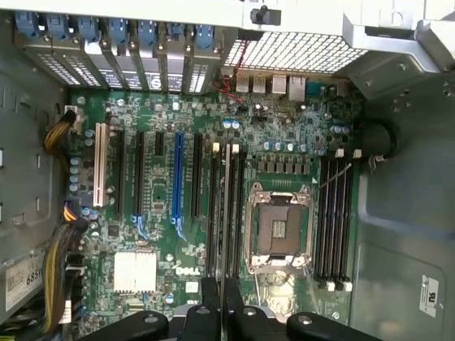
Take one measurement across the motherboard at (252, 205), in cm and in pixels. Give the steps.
True size ≈ 29.9 cm
Edge pixels: (81, 212), (352, 202)
Size in the image = √((352 - 81)² + (212 - 202)²) = 271 px
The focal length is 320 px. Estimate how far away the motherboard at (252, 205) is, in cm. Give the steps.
Distance = focal length · true size / size in the image = 320 · 29.9 / 271 = 35.3 cm
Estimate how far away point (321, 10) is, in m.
0.200
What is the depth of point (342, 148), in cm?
35.9
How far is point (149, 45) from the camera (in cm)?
23.2
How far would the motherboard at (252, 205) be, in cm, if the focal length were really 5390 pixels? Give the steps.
Distance = focal length · true size / size in the image = 5390 · 29.9 / 271 = 594.7 cm
